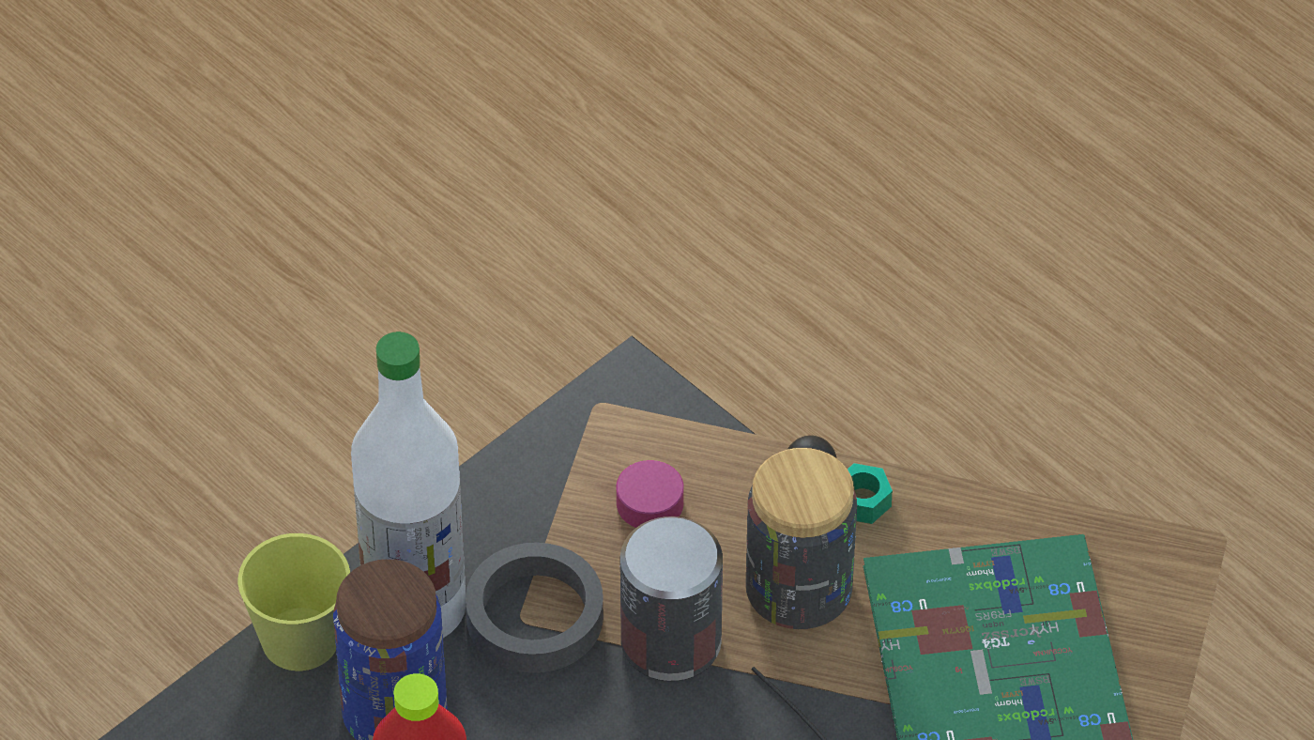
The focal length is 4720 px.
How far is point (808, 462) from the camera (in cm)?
342.0
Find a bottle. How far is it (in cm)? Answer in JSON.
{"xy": [410, 480], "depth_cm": 332.7}
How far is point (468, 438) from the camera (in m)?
4.651
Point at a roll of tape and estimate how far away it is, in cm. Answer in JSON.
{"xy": [542, 649], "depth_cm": 344.3}
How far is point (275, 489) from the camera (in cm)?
461.1
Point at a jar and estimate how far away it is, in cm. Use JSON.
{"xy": [385, 639], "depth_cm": 330.6}
